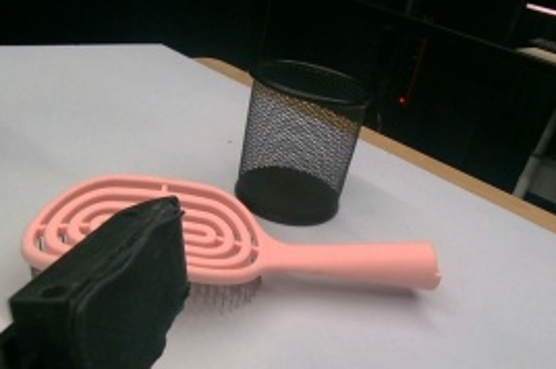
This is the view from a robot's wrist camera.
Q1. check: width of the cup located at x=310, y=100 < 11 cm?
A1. yes

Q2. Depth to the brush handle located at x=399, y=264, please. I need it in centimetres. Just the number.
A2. 26.2

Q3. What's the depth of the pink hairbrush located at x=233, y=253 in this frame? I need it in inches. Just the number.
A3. 9.7

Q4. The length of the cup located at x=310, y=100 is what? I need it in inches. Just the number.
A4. 4.9

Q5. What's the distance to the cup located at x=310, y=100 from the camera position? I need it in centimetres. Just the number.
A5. 28.1

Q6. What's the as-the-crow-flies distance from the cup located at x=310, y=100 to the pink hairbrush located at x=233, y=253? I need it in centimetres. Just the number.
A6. 10.5

